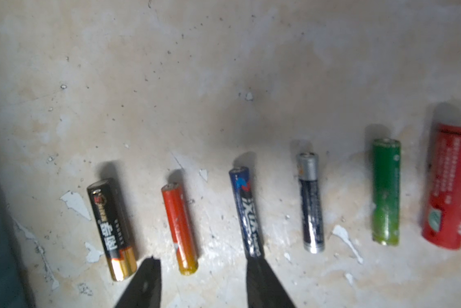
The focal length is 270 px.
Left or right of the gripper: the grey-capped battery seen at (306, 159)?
Right
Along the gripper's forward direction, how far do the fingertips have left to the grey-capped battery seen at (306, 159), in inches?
1.6 in
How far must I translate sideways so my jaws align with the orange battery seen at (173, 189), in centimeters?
Left by 1.4 cm
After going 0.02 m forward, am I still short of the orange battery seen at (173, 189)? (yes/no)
Yes
